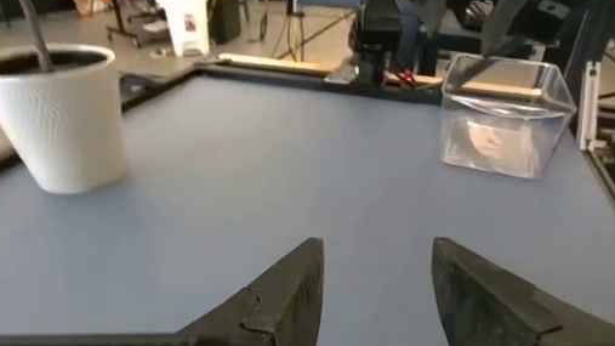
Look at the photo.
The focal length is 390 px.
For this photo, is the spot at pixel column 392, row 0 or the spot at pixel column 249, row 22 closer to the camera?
The spot at pixel column 392, row 0 is in front.

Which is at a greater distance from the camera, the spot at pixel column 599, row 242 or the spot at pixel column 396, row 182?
The spot at pixel column 396, row 182 is the more distant one.

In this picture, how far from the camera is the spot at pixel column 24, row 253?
Around 388 mm.

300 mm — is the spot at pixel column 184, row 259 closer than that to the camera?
No.

